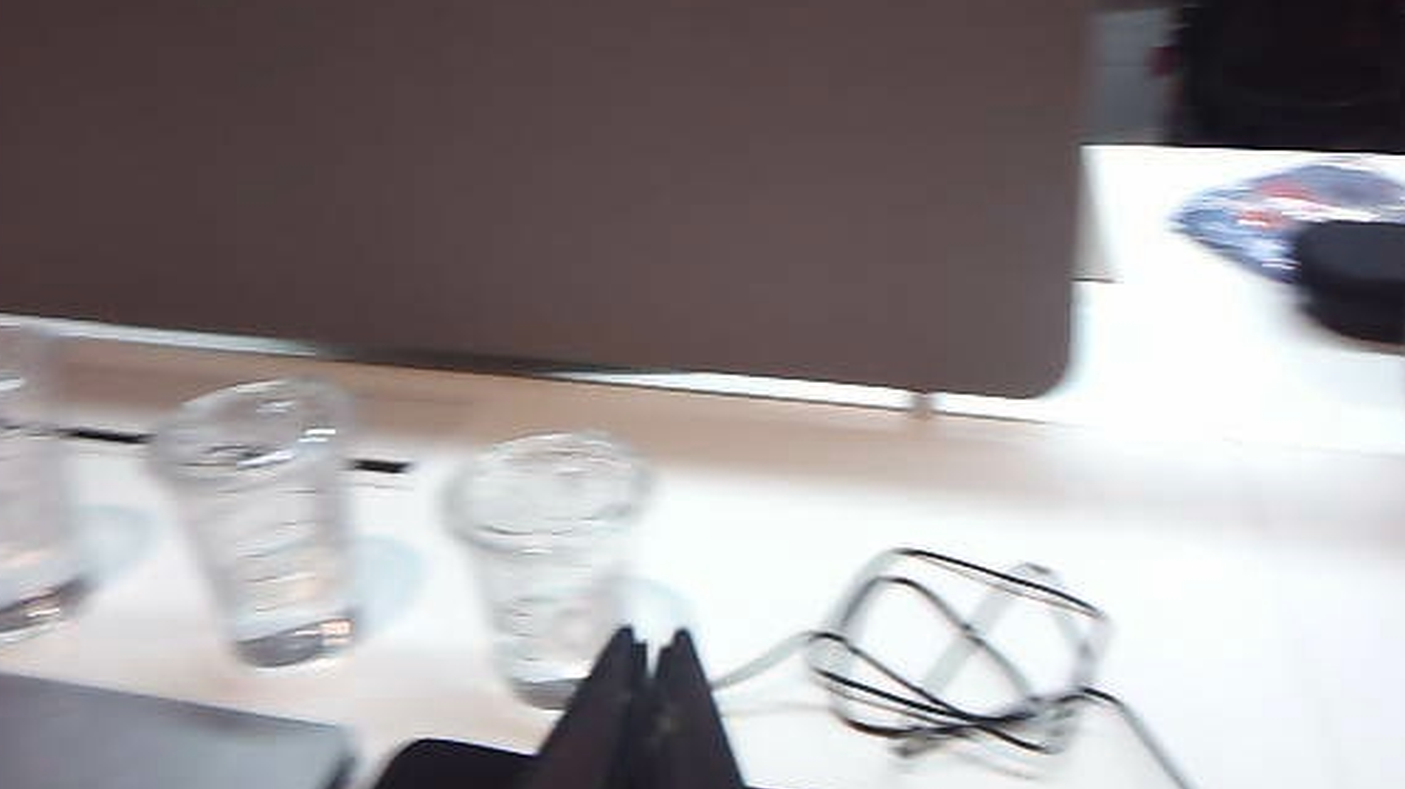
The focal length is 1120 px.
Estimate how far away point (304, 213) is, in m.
0.820
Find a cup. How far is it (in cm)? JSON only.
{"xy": [247, 454], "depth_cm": 51.9}
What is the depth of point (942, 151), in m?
0.692
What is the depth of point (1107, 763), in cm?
49.3
